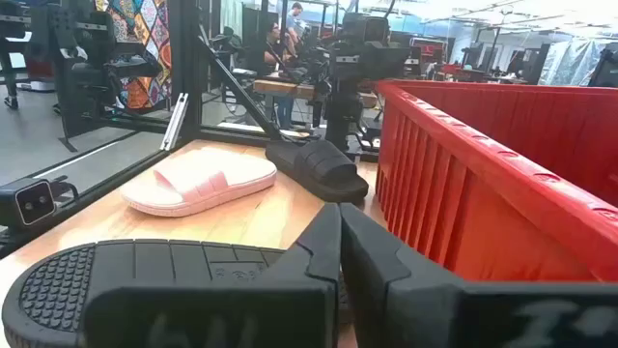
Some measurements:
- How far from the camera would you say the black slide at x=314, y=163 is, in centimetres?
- Approx. 56.3cm
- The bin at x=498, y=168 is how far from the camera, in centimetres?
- Approx. 15.9cm
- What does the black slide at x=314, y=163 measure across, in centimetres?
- Approx. 9.7cm
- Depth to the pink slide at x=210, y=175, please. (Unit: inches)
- Approx. 18.6in
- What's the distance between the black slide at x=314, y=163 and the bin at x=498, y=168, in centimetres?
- Approx. 41.4cm
